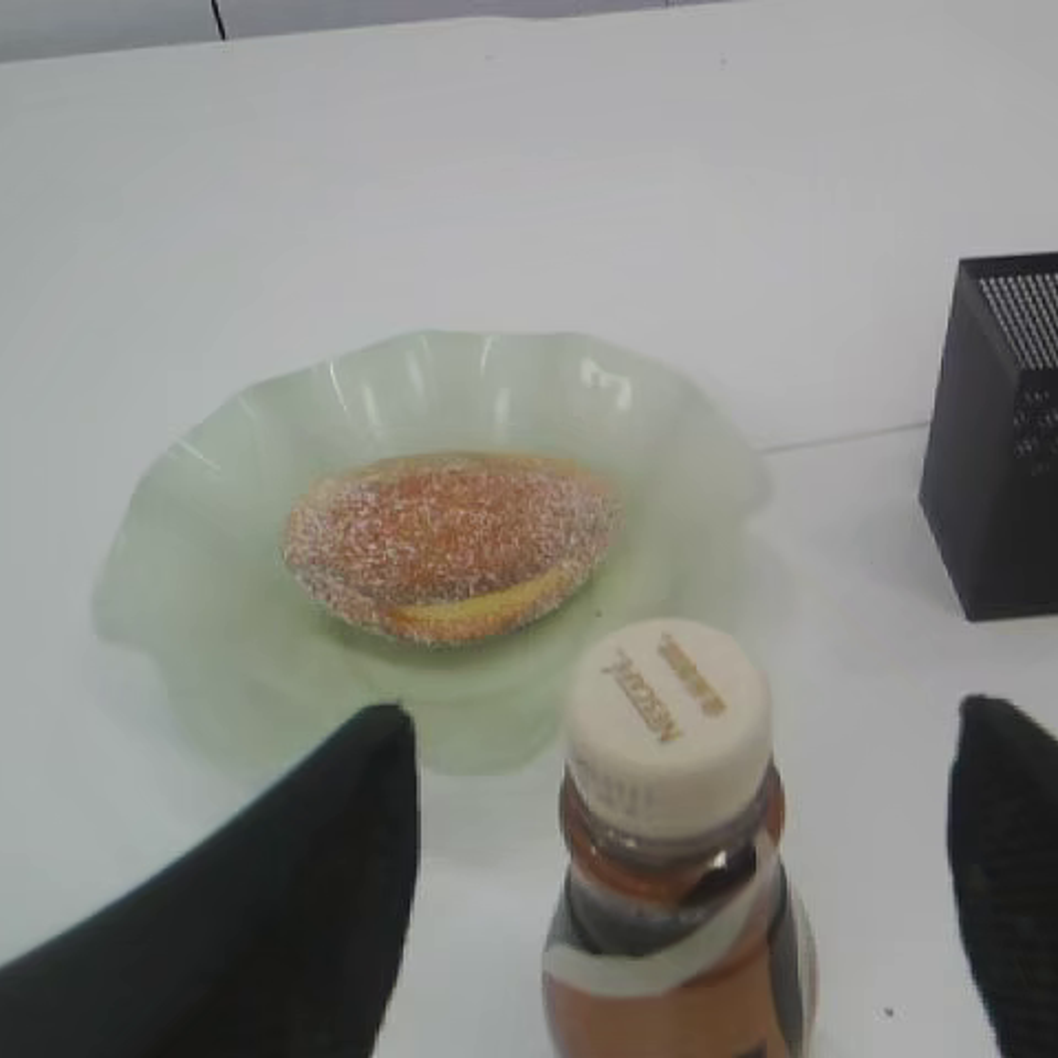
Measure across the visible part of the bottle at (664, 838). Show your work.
True size ≈ 3.5 cm
Endpoints: (565, 838), (779, 838)
Apparent size = 779 - 565 = 214 px
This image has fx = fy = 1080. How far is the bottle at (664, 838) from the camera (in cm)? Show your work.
Distance from the camera = focal length · true size / apparent size = 1080 · 3.5 / 214 = 17.7 cm
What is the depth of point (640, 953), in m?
0.182
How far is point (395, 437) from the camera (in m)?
0.438
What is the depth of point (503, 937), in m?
0.306
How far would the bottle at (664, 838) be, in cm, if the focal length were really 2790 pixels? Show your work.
Distance from the camera = focal length · true size / apparent size = 2790 · 3.5 / 214 = 45.6 cm
